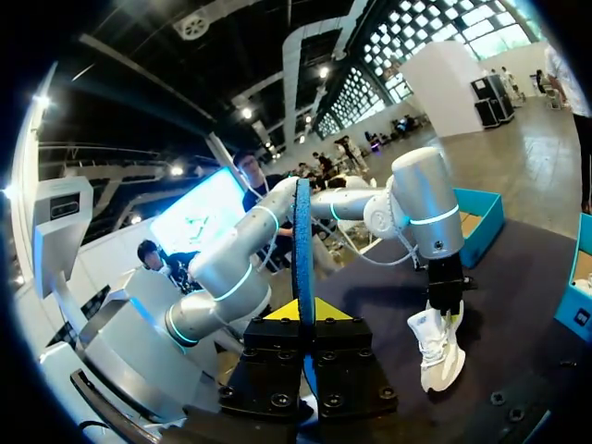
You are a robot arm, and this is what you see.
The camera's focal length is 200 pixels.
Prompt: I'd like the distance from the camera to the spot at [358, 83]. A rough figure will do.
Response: 19 feet

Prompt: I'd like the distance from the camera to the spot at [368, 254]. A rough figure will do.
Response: 3 feet

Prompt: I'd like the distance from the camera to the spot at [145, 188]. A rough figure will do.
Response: 14 feet

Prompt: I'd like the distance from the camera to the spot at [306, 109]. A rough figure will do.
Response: 22 feet

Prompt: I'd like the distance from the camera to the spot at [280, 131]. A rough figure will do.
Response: 22 feet

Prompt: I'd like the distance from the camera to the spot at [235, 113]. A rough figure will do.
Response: 17 feet

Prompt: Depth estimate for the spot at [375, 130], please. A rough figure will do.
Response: 22 feet

